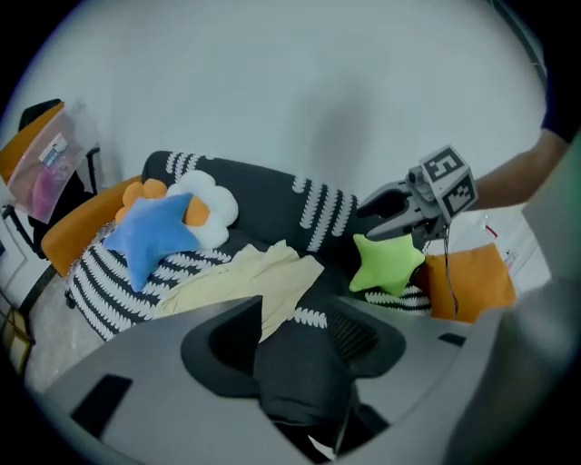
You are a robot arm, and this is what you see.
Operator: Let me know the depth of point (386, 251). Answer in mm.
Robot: About 425 millimeters.
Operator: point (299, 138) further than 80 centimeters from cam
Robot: No.
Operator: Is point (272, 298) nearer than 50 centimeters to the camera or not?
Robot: Yes.
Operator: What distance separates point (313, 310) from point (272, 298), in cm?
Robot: About 12.2 centimeters.
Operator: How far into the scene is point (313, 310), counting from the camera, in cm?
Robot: About 35.9 centimeters.
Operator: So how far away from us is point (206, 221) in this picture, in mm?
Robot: About 442 millimeters.
